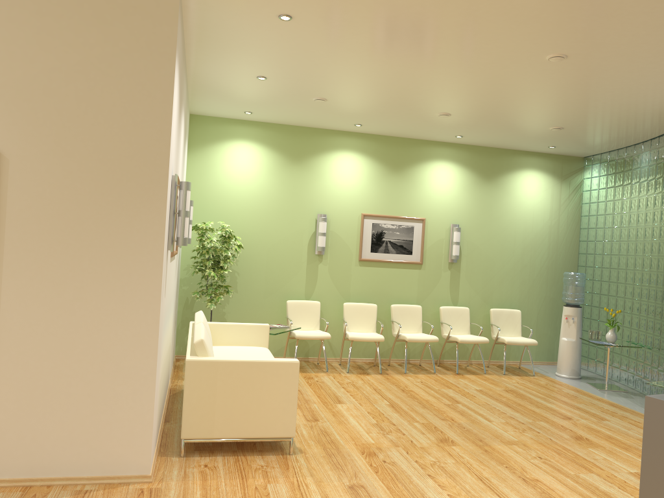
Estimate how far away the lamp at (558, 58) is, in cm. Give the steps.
Opposite edges: (546, 59), (567, 57)
True size ≈ 17.4 cm
Apparent size = sqrt((567 - 546)^2 + (59 - 57)^2) = 21 px
Focal length ≈ 580 px
Distance from the camera = focal length * true size / apparent size = 580 * 17.4 / 21 = 480.6 cm
